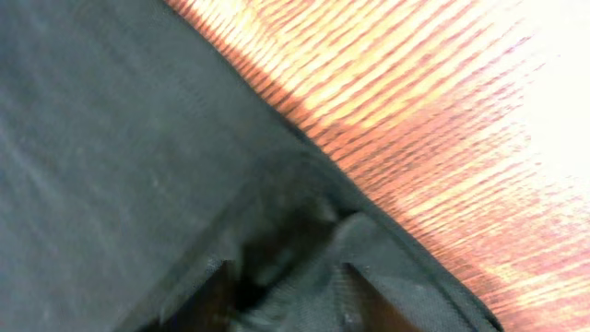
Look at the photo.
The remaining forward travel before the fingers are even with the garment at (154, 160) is 0.03 meters.
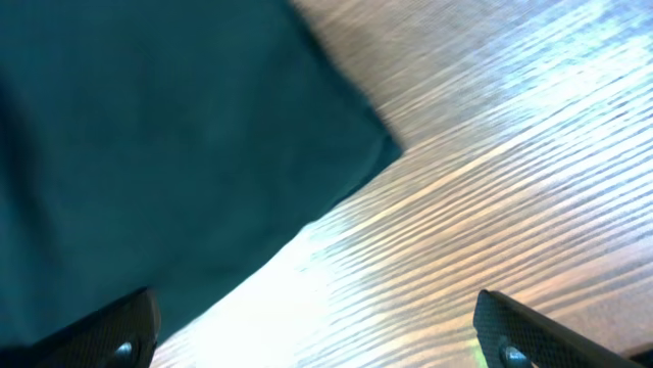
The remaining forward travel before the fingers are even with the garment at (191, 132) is 0.07 meters.
